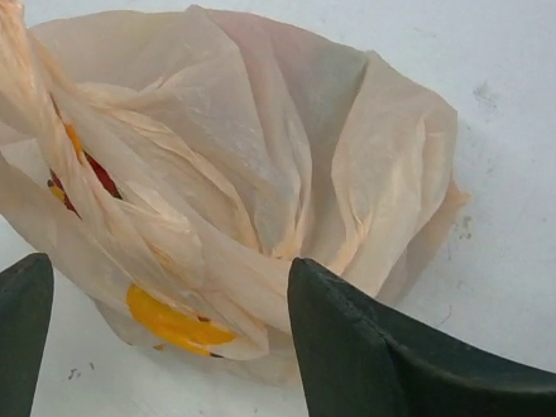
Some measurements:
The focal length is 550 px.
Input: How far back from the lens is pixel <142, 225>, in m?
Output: About 0.185 meters from the camera.
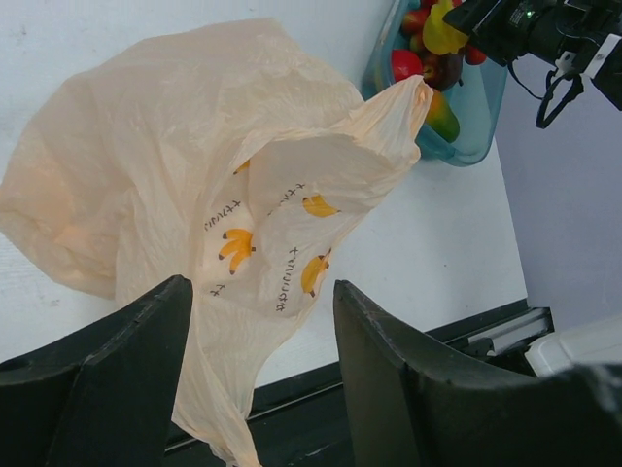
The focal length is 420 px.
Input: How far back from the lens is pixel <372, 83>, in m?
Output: About 0.640 meters from the camera.
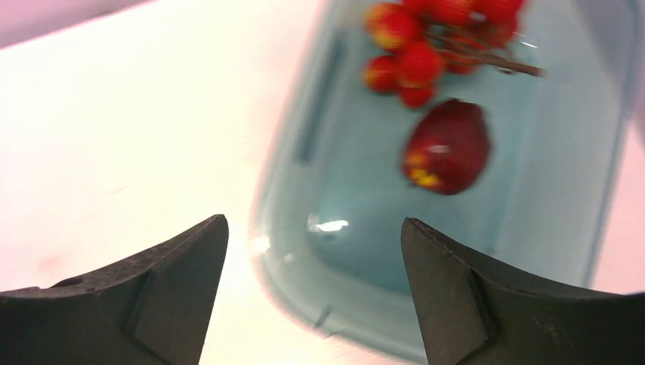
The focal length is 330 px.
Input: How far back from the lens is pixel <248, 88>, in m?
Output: About 0.356 meters from the camera.
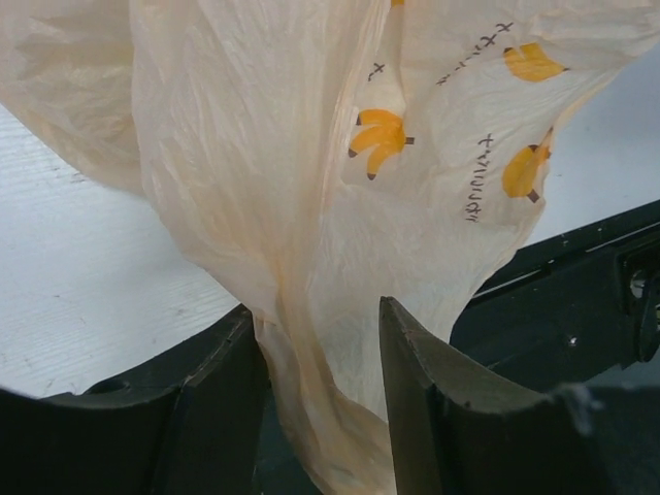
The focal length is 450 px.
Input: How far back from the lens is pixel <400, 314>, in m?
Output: About 0.120 meters from the camera.
